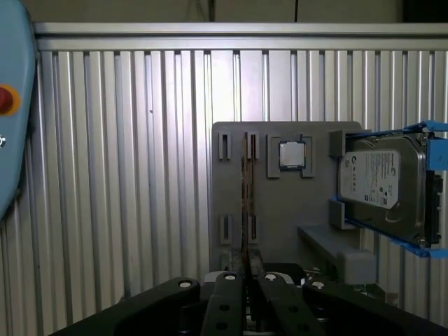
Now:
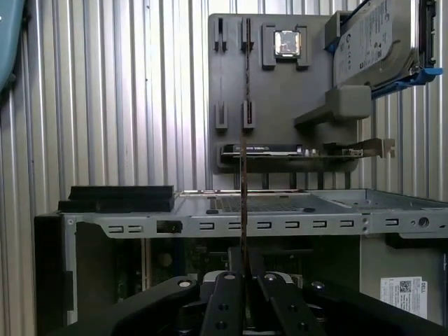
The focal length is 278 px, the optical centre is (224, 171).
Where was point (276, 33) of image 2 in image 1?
[281, 145]
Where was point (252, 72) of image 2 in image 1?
[256, 181]
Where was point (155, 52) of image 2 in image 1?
[158, 160]
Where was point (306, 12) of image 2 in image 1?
[311, 118]
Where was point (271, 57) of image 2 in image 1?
[276, 168]
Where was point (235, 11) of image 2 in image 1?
[239, 117]
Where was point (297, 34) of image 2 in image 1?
[302, 145]
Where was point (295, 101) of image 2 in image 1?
[299, 208]
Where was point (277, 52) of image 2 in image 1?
[282, 164]
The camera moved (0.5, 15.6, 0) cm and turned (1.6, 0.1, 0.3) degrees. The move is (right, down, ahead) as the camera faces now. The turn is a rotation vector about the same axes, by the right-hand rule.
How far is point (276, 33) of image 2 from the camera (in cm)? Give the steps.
Match in image 1: (281, 145)
Lens distortion: small
Corrected for the turn = (281, 145) rotated by (-1.6, -0.1, -0.3) degrees = (280, 153)
Parallax in y = 153 - 33 = 120 px
Pixels from centre = 153 - 171 = -18 px
Depth = (focal length * move down - pixels from centre * move ahead) / parallax = (278 * 15.6 - (-18) * 0) / 120 = (4336.8 - 0) / 120 = 4336.8 / 120 = 36.1 cm
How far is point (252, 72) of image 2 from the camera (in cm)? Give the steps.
Match in image 1: (256, 181)
Lens distortion: small
Corrected for the turn = (256, 181) rotated by (-1.6, -0.1, -0.3) degrees = (256, 189)
Parallax in y = 189 - 72 = 117 px
Pixels from centre = 189 - 171 = 18 px
Depth = (focal length * move down - pixels from centre * move ahead) / parallax = (278 * 15.6 - 18 * 0) / 117 = (4336.8 - 0) / 117 = 4336.8 / 117 = 37.1 cm
